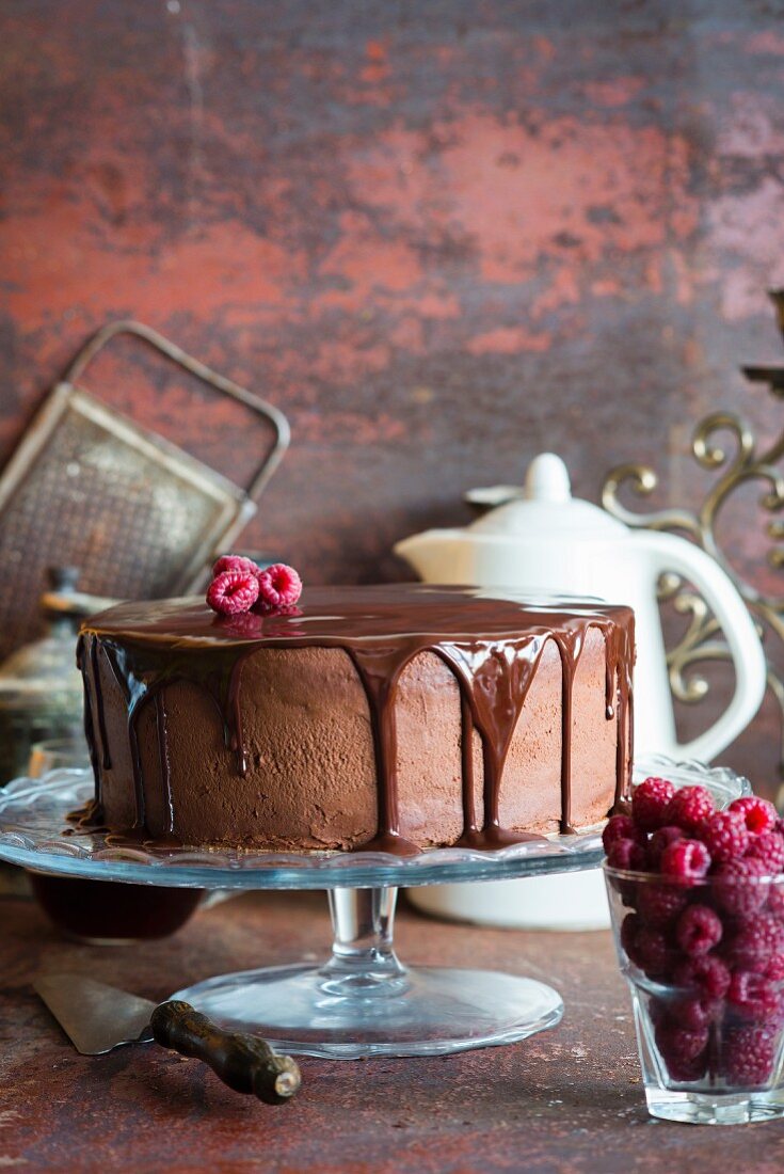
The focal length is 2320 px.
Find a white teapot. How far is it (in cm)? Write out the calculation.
Pixel: (606, 573)
Edge pixels: (486, 513), (761, 696)
Apparent size = sqrt((761 - 486)^2 + (696 - 513)^2) = 330 px
True size ≈ 14.8 cm
Distance = focal length * true size / apparent size = 2320 * 14.8 / 330 = 104.0 cm
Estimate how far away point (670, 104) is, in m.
1.21
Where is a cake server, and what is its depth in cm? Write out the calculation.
Pixel: (166, 1029)
Edge pixels: (33, 986), (301, 1080)
Apparent size = sqrt((301 - 33)^2 + (1080 - 986)^2) = 284 px
True size ≈ 10.6 cm
Distance = focal length * true size / apparent size = 2320 * 10.6 / 284 = 86.6 cm
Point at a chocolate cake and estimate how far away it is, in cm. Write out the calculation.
Pixel: (361, 719)
Edge pixels: (89, 725), (628, 711)
Apparent size = sqrt((628 - 89)^2 + (725 - 711)^2) = 539 px
True size ≈ 20.1 cm
Distance = focal length * true size / apparent size = 2320 * 20.1 / 539 = 86.5 cm
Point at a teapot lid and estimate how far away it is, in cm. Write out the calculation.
Pixel: (548, 508)
Edge pixels: (472, 523), (622, 523)
Apparent size = 622 - 472 = 150 px
True size ≈ 6.9 cm
Distance = focal length * true size / apparent size = 2320 * 6.9 / 150 = 106.7 cm
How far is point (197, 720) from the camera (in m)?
0.87
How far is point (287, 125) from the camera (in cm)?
122.1
